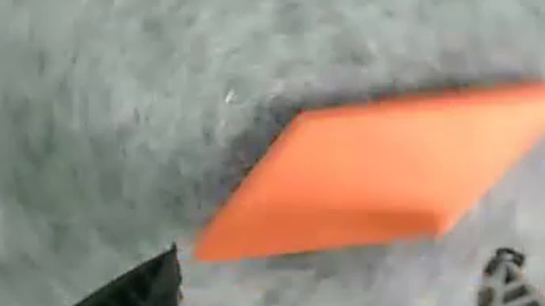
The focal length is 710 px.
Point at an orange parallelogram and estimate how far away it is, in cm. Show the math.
Position in the image: (390, 187)
Edge pixels: (375, 100), (392, 240)
Size in pixels = √((392 - 375)² + (240 - 100)²) = 141 px
Physical size ≈ 2.6 cm
Depth = focal length · physical size / size in pixels = 710 · 2.6 / 141 = 13.1 cm
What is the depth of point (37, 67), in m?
0.144
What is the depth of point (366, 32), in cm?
13.3
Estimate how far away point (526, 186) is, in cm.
13.7
